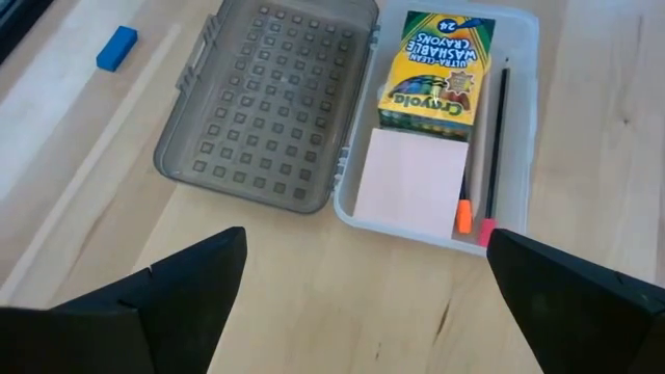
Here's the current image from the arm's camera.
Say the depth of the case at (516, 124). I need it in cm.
Close to 27.9 cm.
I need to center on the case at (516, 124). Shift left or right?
Should be right.
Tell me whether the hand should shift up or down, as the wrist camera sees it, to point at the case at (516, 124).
Up.
